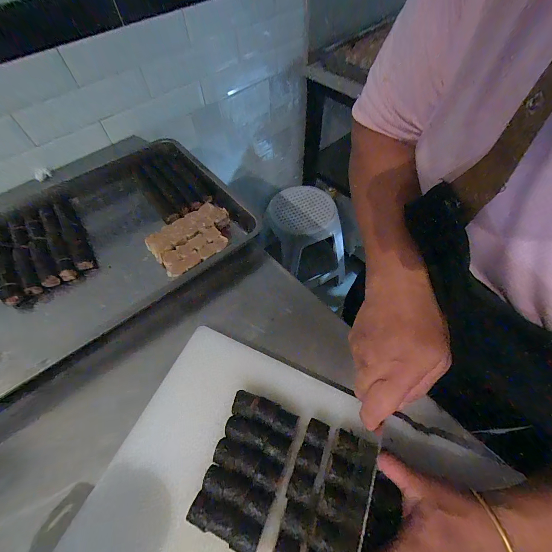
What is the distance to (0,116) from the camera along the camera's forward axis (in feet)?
1.897

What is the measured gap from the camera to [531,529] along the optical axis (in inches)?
9.89

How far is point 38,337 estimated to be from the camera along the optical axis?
451mm

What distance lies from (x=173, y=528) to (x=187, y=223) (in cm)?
44.4

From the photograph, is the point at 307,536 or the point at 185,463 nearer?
the point at 307,536

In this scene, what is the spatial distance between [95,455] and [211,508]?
18.0 cm

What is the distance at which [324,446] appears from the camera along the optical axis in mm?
328

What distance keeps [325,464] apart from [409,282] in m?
0.227

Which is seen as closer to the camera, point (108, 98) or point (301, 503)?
point (301, 503)

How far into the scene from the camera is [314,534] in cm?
28.6

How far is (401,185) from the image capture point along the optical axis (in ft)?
0.870

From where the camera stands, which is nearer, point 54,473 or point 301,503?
point 301,503

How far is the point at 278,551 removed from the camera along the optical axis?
28.2 centimetres

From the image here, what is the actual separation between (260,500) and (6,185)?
822 millimetres

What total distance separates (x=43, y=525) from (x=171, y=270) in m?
0.351

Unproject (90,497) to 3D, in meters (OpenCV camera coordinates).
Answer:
(-0.223, 0.267, 0.334)

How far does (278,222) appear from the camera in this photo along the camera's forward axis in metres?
0.472

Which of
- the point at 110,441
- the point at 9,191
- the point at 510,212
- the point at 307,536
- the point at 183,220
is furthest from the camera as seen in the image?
the point at 9,191

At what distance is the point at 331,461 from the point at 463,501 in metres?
0.128

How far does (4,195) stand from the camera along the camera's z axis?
0.642 meters

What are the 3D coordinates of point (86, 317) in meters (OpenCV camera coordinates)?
(-0.322, 0.070, 0.472)

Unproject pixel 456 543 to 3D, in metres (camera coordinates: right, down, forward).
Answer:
(0.163, 0.241, 0.250)

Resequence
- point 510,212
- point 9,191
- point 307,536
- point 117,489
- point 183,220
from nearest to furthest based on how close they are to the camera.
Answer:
point 510,212, point 307,536, point 117,489, point 183,220, point 9,191
